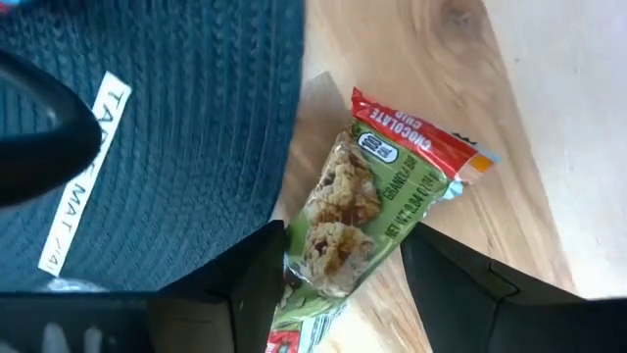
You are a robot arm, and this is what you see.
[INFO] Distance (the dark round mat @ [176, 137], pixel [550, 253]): 13.3 cm
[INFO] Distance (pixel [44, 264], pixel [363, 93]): 15.0 cm
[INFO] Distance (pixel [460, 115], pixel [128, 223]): 12.4 cm
